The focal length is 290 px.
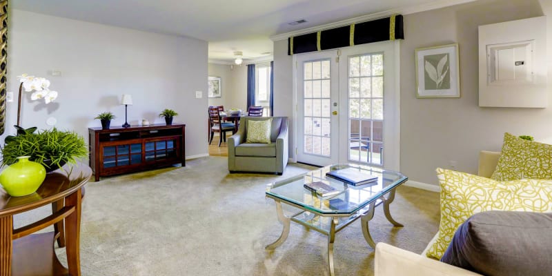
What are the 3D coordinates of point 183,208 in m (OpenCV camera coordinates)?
(-0.93, 0.71, 2.91)

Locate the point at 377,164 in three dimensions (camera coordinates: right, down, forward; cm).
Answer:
(142, 37, 402)

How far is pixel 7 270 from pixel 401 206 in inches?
117

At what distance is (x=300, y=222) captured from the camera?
2068 millimetres

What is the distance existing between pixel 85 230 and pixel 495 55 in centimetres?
412

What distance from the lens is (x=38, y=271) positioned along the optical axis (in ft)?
4.77

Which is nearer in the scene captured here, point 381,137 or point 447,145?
point 447,145

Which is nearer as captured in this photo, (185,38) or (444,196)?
(444,196)

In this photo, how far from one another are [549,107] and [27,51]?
232 inches

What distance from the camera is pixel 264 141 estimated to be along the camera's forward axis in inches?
177

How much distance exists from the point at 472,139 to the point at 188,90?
445cm

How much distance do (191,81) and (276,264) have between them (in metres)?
4.22

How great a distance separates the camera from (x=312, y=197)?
197cm

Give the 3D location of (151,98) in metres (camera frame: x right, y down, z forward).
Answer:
(-2.10, -0.67, 4.87)

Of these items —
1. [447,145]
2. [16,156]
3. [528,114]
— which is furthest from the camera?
[447,145]

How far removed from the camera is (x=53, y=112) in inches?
155

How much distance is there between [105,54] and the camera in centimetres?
433

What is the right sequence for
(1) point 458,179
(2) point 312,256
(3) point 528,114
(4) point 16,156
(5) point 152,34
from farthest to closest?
(5) point 152,34
(3) point 528,114
(2) point 312,256
(4) point 16,156
(1) point 458,179

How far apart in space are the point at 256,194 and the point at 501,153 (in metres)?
2.32

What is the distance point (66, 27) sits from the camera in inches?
157

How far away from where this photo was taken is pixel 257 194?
11.0 ft

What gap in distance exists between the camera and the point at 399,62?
12.0ft

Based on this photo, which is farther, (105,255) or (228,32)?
(228,32)
